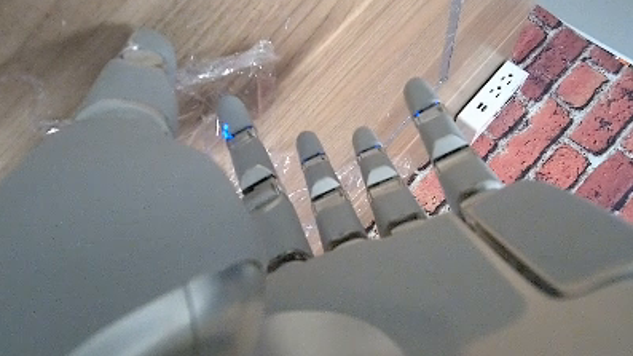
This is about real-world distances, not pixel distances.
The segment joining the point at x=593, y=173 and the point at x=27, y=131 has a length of 800 mm.
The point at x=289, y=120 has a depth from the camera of 257 mm.
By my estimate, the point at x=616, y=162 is 647 mm from the camera.
